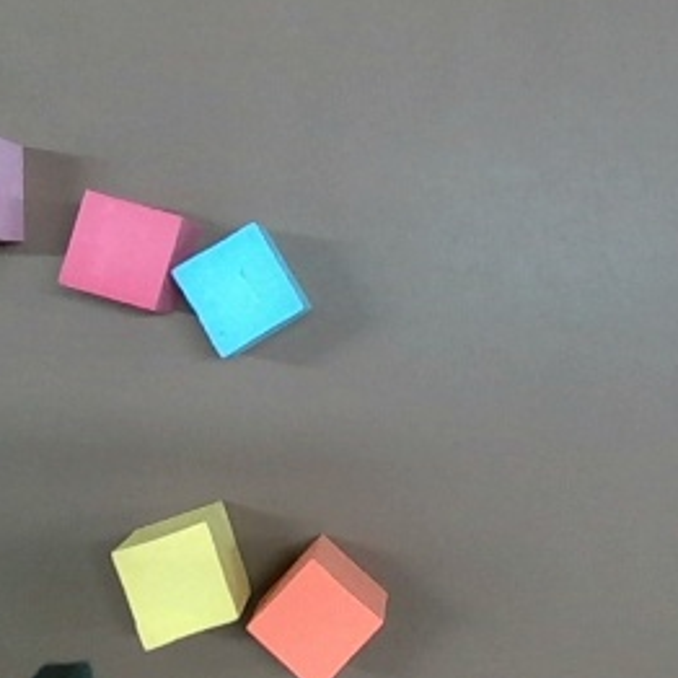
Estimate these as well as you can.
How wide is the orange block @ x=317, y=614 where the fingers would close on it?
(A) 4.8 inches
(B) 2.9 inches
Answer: (B)
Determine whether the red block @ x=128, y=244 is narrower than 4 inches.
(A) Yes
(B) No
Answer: (A)
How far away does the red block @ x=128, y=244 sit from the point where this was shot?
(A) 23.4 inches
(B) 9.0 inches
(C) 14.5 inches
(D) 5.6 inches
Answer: (A)
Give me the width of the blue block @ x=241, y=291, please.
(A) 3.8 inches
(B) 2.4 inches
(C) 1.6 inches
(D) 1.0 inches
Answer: (B)
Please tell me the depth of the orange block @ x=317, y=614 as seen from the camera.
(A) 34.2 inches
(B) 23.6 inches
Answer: (B)
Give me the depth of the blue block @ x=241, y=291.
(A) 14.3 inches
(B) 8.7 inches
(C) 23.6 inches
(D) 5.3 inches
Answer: (C)
